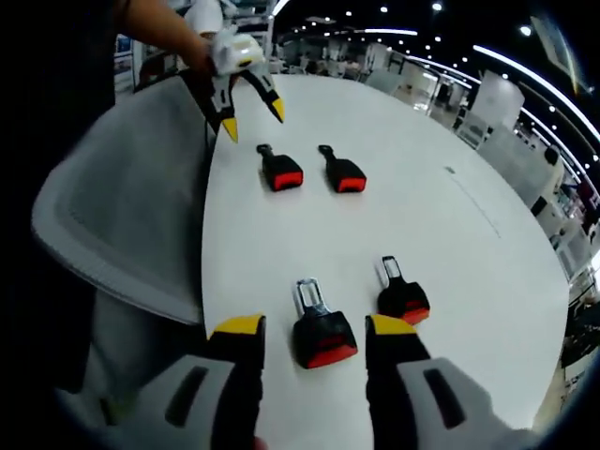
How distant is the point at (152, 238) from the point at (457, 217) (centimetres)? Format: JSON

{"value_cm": 48.9}

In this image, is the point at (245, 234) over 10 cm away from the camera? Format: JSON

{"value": true}

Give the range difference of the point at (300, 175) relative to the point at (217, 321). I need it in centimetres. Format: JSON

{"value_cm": 11.8}

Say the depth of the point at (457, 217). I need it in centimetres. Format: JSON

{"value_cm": 31.6}

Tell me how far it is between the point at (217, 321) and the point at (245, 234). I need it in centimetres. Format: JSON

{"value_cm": 11.1}

